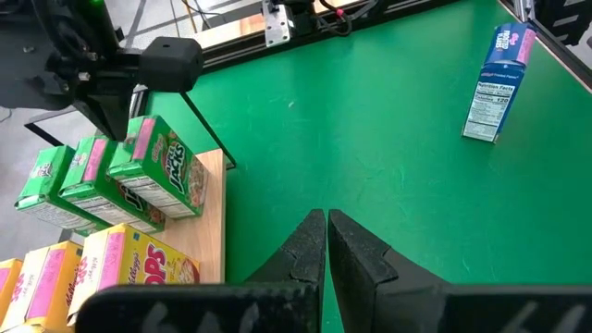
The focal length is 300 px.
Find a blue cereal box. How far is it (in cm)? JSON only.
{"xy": [506, 60], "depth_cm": 30.8}
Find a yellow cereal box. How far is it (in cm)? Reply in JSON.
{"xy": [128, 258], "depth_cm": 24.9}
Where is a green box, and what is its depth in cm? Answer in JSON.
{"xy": [40, 203], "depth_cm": 30.2}
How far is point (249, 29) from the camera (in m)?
0.672
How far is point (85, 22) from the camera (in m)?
0.219
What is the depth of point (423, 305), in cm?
4.0
